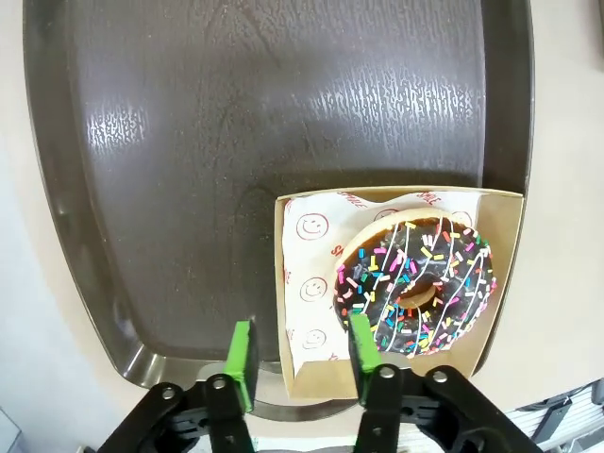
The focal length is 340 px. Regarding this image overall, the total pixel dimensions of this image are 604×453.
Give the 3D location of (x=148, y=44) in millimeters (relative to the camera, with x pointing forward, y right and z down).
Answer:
(159, -86, -105)

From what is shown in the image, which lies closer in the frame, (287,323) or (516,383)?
(287,323)

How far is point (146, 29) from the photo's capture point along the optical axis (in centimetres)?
15.5

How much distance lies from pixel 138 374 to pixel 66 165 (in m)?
0.17

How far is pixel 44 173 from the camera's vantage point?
16.8cm

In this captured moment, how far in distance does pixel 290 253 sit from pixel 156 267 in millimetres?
104

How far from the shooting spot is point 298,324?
7.49 inches

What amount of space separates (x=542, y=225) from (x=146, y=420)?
24.6 cm

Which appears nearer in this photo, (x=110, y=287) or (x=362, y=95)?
(x=362, y=95)

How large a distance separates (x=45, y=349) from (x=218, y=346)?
0.700ft

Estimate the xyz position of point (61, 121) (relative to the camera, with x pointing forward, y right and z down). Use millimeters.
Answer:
(169, -151, -69)

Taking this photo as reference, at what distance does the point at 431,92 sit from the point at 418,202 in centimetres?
6.1

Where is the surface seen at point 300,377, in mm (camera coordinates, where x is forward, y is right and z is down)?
(213, -1, 97)

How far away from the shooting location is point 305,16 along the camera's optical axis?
15.3cm

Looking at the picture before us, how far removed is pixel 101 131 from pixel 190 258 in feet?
0.33

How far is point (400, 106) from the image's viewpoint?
170 mm

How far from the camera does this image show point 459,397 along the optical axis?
8.3 cm

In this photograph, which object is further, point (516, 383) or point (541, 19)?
point (516, 383)

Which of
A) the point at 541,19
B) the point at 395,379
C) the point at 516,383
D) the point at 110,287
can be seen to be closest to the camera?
the point at 395,379

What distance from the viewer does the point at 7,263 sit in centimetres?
23.2

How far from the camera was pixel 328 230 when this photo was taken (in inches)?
6.88

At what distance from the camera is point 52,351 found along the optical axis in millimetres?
273

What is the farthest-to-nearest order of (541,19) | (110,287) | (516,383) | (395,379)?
1. (516,383)
2. (110,287)
3. (541,19)
4. (395,379)
